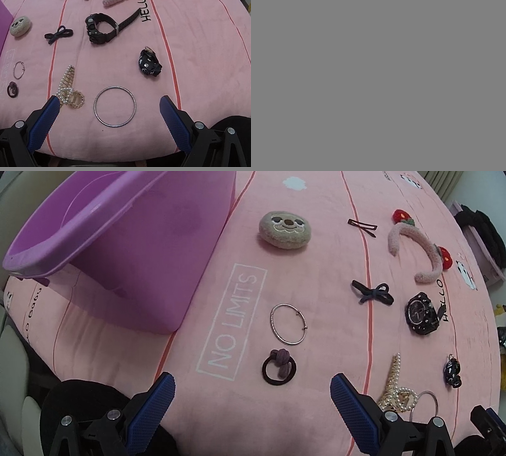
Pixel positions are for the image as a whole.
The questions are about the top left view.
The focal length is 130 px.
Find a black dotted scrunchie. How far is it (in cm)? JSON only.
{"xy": [149, 64], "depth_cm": 21.3}
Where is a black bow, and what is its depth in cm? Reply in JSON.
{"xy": [58, 35], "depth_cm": 28.7}
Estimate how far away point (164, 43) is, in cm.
24.5
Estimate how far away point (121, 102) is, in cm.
21.7
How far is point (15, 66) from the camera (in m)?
0.29
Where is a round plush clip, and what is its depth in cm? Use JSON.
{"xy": [20, 26], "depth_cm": 30.0}
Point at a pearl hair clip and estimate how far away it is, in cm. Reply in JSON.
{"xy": [69, 89], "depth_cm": 21.6}
